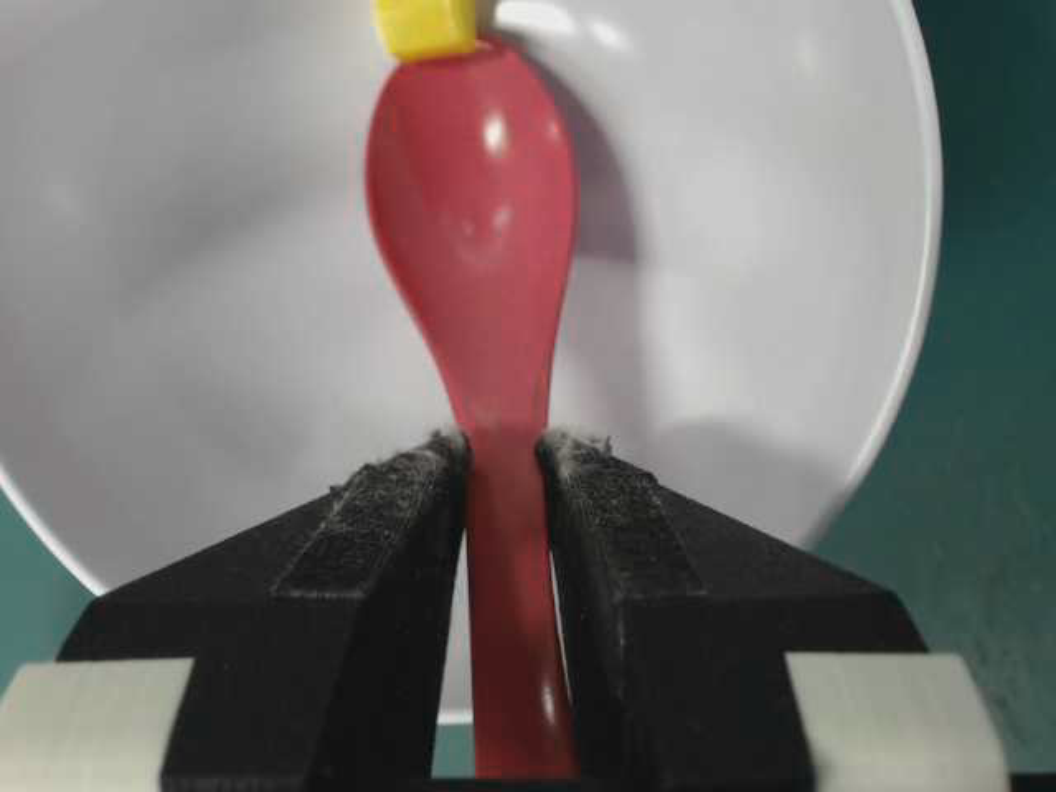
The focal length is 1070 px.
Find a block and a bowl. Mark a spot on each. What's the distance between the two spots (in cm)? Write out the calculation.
Block: pixel (424, 25), depth ≈ 18.7 cm
Bowl: pixel (200, 330), depth ≈ 20.5 cm
Difference across the image ≈ 6.9 cm
Depth difference = 20.5 − 18.7 = 1.8 cm
Total distance = √(difference across the image² + depth difference²) = √(6.9² + 1.8²) = 7.1 cm
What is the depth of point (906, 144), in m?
0.14
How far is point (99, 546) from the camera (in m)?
0.18
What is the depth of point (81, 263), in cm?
18.7
